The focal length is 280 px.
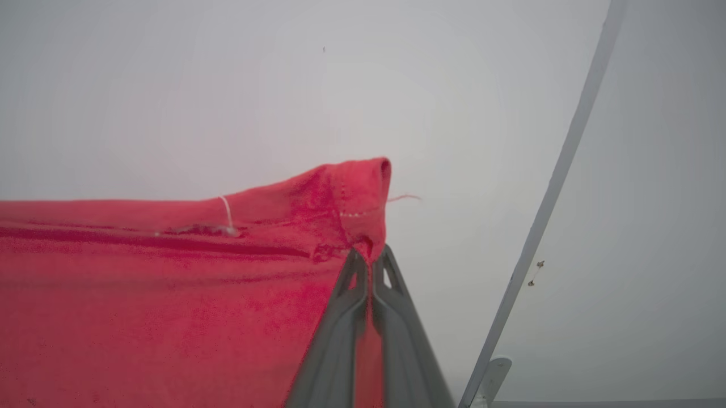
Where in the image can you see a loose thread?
(406, 196)

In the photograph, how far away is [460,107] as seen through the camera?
34.4cm

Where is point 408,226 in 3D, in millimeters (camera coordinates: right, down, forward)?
(53, 29, 324)

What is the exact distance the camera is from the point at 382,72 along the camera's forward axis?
335 mm

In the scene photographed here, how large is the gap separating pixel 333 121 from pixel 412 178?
0.12 meters

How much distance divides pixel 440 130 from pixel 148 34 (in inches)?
14.04

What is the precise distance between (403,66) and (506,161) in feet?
0.58

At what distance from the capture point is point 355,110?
34.6 cm

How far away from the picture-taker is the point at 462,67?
0.34 metres

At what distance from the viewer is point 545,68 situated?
0.34m

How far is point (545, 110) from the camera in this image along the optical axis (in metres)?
0.35

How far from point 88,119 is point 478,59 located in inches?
18.84

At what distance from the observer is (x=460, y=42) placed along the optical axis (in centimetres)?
32.8

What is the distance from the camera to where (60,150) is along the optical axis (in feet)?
1.11

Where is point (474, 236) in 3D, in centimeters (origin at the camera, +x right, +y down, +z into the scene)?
(14.1, 4.3, 35.3)
